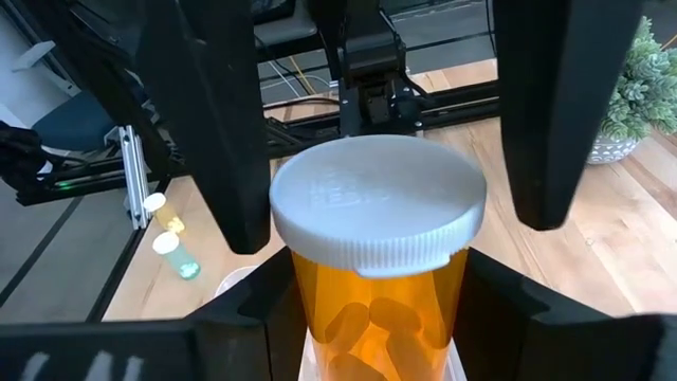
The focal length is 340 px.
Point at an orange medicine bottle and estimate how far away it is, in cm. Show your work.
Pixel: (379, 195)
Endpoints: (293, 258), (465, 258)
Apparent span = 465 - 293 = 172 px
Real span ≈ 3.7 cm
Distance = focal length * real span / apparent span = 340 * 3.7 / 172 = 7.3 cm
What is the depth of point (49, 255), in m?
1.75
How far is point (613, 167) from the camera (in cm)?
39.6
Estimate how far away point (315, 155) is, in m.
0.09
